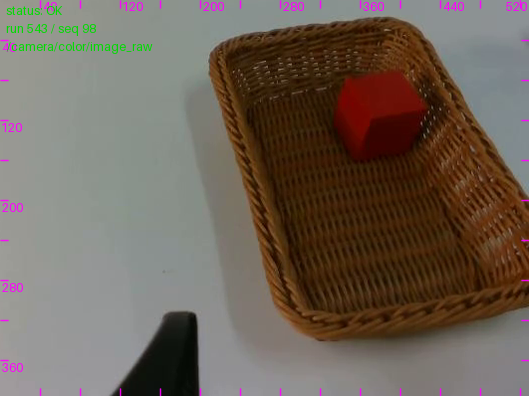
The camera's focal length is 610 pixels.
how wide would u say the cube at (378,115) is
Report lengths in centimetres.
7.5 centimeters
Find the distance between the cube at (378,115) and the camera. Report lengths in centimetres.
46.8 centimeters
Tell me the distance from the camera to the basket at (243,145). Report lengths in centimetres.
45.7 centimeters
